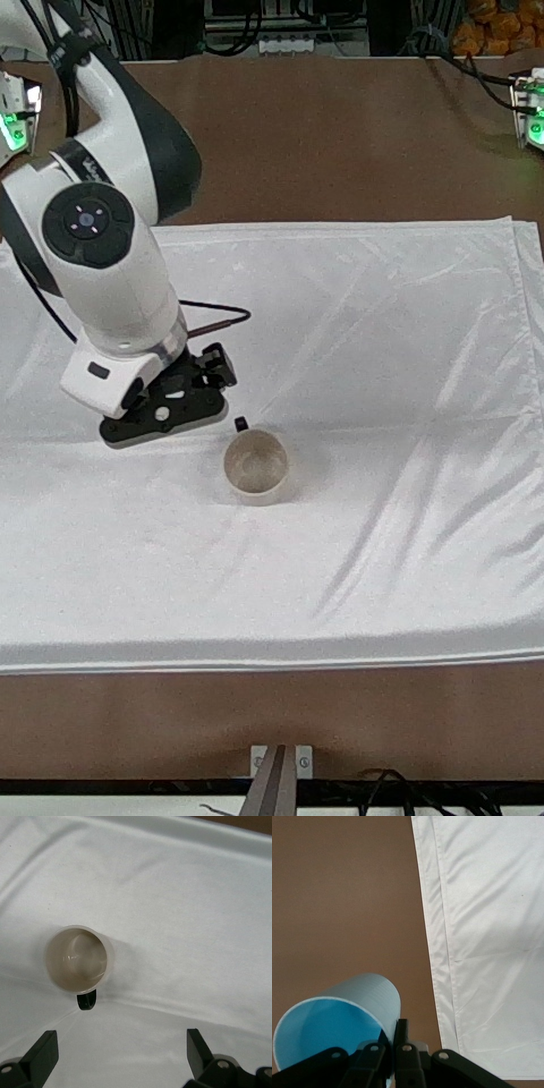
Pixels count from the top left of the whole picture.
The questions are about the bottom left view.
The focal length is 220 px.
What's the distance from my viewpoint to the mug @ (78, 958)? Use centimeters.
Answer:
38.0 cm
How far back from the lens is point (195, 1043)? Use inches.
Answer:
5.0 in
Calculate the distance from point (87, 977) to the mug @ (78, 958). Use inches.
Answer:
1.4 in
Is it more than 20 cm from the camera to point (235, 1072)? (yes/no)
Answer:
No
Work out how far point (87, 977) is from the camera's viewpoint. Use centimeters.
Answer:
38.1 cm
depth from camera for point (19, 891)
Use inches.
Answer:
15.0 in
